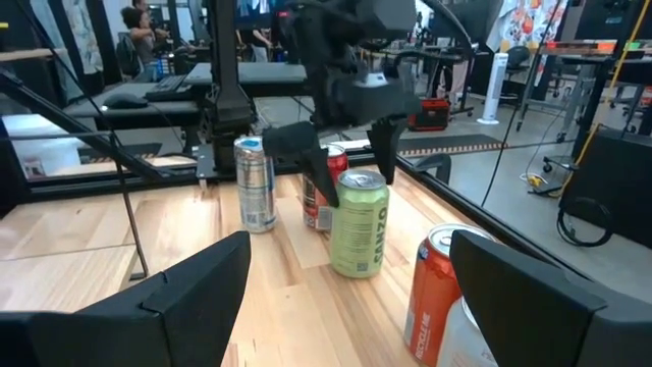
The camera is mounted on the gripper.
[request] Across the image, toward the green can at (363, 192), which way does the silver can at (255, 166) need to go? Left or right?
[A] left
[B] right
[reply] B
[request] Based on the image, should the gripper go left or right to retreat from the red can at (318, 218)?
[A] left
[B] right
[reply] B
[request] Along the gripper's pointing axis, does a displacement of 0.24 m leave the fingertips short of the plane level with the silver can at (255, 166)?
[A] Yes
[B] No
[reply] A
